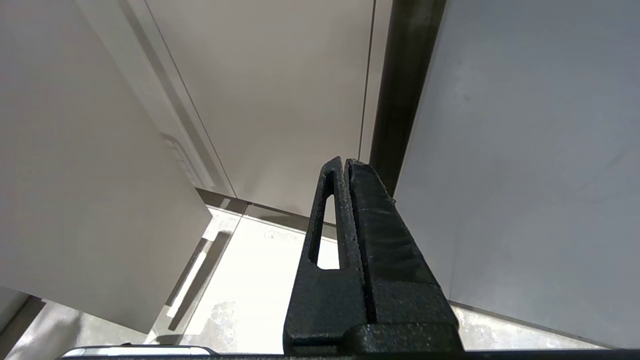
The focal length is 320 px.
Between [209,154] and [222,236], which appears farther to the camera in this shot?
[222,236]

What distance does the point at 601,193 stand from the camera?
1.133 ft

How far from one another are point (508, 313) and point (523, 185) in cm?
42.6

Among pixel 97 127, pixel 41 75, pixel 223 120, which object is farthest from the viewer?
pixel 223 120

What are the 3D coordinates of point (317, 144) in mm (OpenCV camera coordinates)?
(-3, -65, 566)

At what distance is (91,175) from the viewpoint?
462mm

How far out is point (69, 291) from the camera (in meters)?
0.47

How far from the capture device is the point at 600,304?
520 mm

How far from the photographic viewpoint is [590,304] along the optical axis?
530mm

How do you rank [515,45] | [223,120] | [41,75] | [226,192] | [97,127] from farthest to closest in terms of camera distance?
[226,192], [223,120], [97,127], [41,75], [515,45]

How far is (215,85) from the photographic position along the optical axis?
0.52 meters

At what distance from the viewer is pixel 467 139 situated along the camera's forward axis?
346mm

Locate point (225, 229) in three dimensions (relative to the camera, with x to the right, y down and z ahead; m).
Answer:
(-0.259, 0.131, 0.889)

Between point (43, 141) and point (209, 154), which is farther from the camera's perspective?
point (209, 154)

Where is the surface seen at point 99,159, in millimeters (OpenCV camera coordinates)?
(-319, -32, 468)

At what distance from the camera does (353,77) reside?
434 mm

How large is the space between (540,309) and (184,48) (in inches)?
30.36

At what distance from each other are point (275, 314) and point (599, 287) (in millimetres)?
620

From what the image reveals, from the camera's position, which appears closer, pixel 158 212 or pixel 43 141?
pixel 43 141

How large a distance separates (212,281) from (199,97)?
1.574 feet

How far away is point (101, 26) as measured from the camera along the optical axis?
493mm

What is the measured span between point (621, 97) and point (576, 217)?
179 mm

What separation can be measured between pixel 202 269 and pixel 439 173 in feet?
2.20
